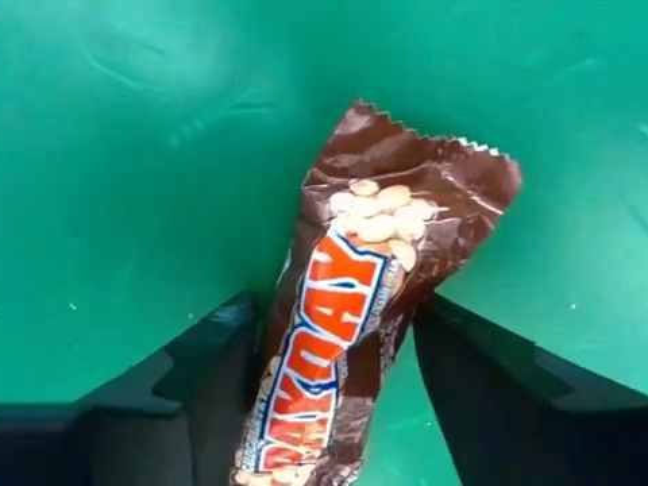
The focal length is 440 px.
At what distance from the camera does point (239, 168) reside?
0.09 metres

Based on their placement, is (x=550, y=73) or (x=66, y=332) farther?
(x=66, y=332)

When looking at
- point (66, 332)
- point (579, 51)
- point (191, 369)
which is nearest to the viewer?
point (191, 369)

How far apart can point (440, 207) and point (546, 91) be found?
3.5 centimetres

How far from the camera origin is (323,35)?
84 millimetres

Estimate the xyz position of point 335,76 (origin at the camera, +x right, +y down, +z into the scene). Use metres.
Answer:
(0.002, -0.033, 0.087)

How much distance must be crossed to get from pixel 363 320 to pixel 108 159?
0.06 m

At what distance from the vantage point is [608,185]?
0.10 meters

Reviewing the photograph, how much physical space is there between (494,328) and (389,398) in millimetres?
46

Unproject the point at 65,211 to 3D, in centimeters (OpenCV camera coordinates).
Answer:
(-6.0, -0.7, 9.8)

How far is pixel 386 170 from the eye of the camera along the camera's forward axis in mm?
80

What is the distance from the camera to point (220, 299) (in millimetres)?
107

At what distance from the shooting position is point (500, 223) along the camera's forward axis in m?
0.10

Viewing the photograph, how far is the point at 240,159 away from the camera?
0.09 meters

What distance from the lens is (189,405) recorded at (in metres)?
0.06

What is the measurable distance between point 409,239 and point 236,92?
0.149 ft

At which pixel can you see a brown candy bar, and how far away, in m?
(366, 292), 0.079 m

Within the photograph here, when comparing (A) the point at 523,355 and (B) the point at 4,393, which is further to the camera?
(B) the point at 4,393
